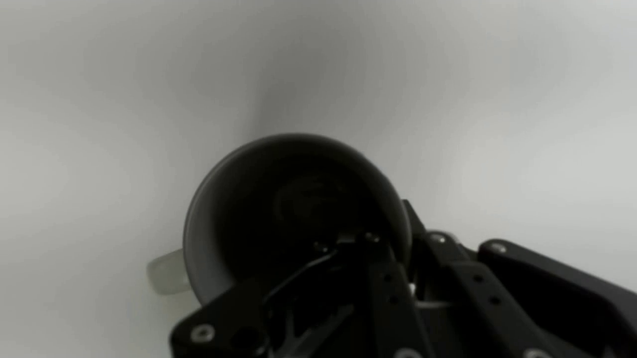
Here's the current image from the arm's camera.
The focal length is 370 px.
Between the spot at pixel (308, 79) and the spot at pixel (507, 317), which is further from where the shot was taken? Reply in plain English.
That would be the spot at pixel (308, 79).
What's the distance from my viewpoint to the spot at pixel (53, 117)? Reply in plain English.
The depth is 27.0 centimetres.
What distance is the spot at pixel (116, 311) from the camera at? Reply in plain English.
Approximately 26.9 centimetres.
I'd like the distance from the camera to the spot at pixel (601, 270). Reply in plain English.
Roughly 25.0 centimetres from the viewpoint.
